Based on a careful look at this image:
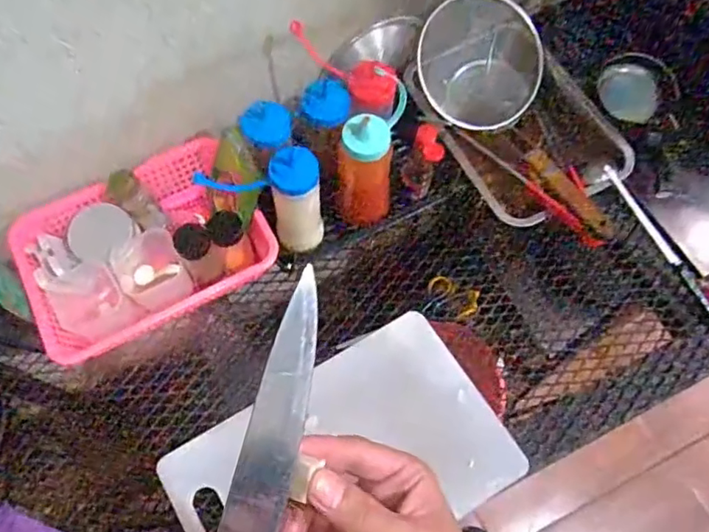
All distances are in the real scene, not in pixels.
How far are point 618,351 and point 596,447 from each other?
0.807m

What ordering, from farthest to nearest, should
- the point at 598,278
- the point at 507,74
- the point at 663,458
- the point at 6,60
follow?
the point at 663,458
the point at 507,74
the point at 598,278
the point at 6,60

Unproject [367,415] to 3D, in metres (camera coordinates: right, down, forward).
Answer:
(0.017, 0.199, 0.736)

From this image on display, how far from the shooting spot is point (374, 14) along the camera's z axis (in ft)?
2.730

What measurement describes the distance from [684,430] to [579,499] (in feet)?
1.083

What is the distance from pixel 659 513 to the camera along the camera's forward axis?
4.720 ft

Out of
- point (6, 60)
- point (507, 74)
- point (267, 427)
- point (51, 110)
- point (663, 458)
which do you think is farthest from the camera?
point (663, 458)

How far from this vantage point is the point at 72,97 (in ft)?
2.352

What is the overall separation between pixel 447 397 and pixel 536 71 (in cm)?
49.7

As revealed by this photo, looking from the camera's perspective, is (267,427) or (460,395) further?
(460,395)

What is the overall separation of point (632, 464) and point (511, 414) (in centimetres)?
90.8

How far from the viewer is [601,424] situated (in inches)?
28.54

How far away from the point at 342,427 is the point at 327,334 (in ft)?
0.420

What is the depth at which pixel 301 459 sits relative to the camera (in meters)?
0.270

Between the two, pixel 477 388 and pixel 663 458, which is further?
pixel 663 458

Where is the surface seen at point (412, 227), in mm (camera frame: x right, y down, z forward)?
(83, -54, 837)

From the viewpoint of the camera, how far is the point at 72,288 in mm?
733

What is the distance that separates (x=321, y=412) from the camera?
733mm

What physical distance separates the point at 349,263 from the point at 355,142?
203mm

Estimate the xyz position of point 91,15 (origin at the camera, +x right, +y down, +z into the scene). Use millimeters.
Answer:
(-297, -281, 641)

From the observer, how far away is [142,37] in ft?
2.252

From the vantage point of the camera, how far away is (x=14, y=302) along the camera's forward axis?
68.8cm

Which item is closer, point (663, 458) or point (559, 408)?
point (559, 408)
